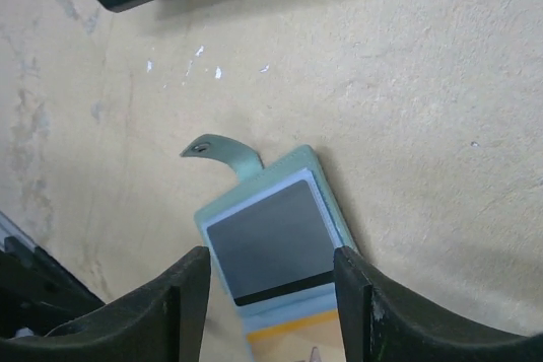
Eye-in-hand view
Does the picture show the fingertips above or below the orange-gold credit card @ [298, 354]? Above
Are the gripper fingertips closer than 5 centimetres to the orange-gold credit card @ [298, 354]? No
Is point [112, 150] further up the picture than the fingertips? Yes
